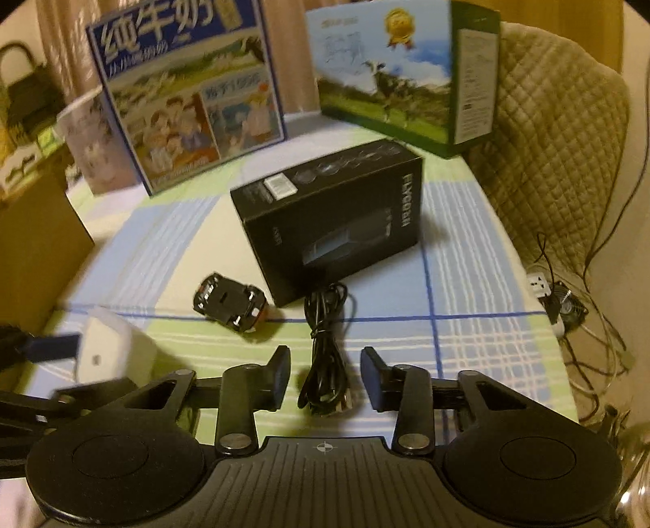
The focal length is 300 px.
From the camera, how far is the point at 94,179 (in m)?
0.402

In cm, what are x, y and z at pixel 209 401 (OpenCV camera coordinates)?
(-3.8, 3.9, 8.7)

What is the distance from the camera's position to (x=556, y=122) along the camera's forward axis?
15.37 inches

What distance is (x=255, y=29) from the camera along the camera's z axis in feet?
0.936

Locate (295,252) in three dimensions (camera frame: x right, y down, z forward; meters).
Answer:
(-0.019, -0.017, 0.190)

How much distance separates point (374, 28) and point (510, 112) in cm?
28.4

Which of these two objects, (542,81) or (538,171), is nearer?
(542,81)

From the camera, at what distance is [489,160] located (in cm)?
46.2

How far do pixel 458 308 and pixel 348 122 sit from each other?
1.224ft

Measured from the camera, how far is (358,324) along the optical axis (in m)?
0.200

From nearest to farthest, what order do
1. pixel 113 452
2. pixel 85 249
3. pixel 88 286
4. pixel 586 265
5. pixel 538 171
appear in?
pixel 113 452 → pixel 88 286 → pixel 85 249 → pixel 538 171 → pixel 586 265

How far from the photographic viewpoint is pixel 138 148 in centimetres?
32.0

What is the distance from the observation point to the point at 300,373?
0.179 meters

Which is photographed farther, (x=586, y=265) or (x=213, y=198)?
(x=586, y=265)

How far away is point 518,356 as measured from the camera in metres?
0.164

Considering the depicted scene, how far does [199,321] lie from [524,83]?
59.6 centimetres

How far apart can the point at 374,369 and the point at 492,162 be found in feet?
1.698

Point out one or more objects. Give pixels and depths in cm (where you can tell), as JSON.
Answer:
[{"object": "bundled black cable", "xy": [325, 345]}, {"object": "checked cloth", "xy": [467, 244], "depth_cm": 23.6}, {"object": "small black toy car", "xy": [232, 305], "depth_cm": 20.0}, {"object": "black box", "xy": [333, 215], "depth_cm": 18.5}]
